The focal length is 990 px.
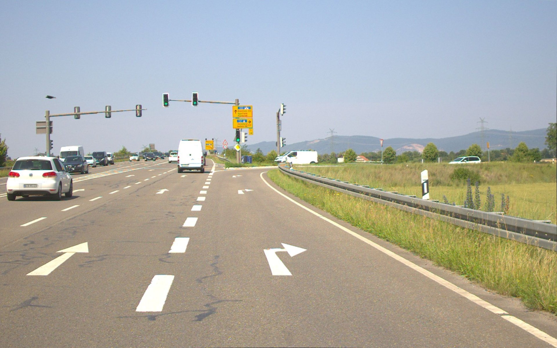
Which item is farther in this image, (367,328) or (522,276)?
(522,276)

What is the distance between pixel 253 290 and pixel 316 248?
5.51m

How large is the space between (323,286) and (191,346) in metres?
3.99

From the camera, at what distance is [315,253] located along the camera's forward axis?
1590cm

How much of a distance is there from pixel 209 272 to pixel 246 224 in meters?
8.99

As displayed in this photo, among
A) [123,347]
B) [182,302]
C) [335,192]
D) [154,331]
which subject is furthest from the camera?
[335,192]

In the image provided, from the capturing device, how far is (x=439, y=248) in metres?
14.8

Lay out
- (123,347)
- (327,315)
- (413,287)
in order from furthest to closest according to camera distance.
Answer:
(413,287), (327,315), (123,347)

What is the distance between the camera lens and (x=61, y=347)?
803 centimetres

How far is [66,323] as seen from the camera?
9.13 metres

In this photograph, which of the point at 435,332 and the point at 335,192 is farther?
the point at 335,192

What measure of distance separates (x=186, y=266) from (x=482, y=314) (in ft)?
17.3

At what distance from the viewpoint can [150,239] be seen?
18379mm

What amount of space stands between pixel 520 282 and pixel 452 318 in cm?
159

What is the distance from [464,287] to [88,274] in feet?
15.6

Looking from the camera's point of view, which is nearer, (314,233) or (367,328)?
(367,328)

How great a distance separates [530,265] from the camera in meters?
11.3

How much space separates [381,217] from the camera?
65.9 feet

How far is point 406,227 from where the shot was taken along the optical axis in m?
18.1

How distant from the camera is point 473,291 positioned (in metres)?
11.6

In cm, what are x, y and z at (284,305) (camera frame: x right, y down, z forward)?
(8, 139, 1033)

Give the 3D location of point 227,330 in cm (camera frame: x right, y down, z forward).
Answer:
(-44, 142, 888)

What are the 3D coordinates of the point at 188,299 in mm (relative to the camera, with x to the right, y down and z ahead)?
(-955, 1387, 10749)
